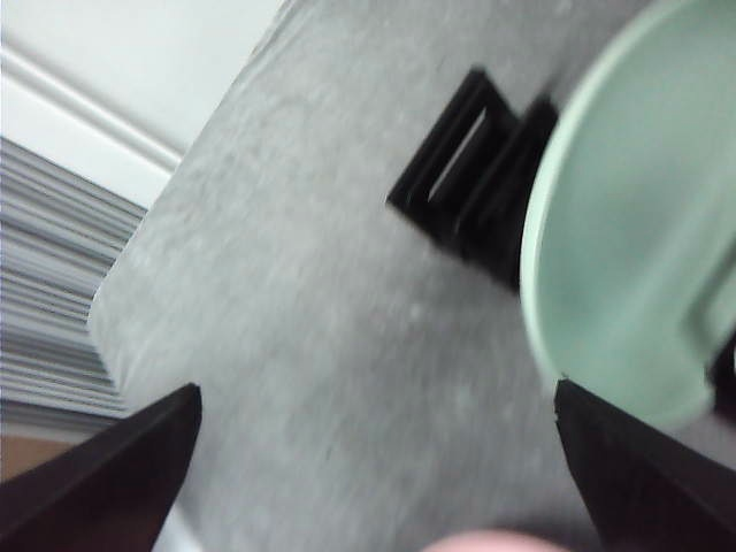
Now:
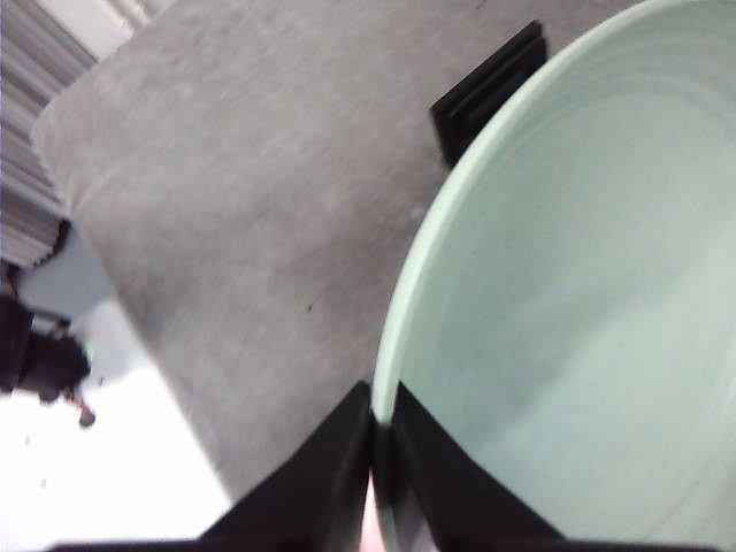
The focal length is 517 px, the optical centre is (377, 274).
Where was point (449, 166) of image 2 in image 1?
[440, 246]
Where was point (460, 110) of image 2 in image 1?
[416, 193]
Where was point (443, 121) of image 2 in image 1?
[402, 210]
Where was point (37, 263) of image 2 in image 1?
hidden
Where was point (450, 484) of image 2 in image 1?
on the gripper
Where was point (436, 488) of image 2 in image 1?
on the gripper
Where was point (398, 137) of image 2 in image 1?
[386, 231]
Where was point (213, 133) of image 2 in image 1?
[222, 279]
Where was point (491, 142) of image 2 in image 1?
moved
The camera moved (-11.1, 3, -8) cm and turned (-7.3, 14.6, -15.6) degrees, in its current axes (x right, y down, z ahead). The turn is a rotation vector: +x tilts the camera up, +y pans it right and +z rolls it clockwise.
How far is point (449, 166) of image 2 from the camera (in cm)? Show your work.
Match in image 1: (440, 246)
Lens distortion: small
Corrected for the turn = (440, 246) rotated by (7.3, -14.6, 15.6) degrees = (323, 180)
Shift in x = 323 - 449 = -126 px
Pixels from centre = 323 - 377 = -54 px
Depth = (focal length * move right - pixels from centre * move ahead) / shift = (517 * (-11.1) - (-54) * (-8)) / (-126) = (-5738.7 - 432) / (-126) = -6170.7 / (-126) = 49.0 cm
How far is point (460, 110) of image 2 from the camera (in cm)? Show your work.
Match in image 1: (416, 193)
Lens distortion: small
Corrected for the turn = (416, 193) rotated by (7.3, -14.6, 15.6) degrees = (314, 119)
Shift in x = 314 - 460 = -146 px
Pixels from centre = 314 - 377 = -63 px
Depth = (focal length * move right - pixels from centre * move ahead) / shift = (517 * (-11.1) - (-63) * (-8)) / (-146) = (-5738.7 - 504) / (-146) = -6242.7 / (-146) = 42.8 cm
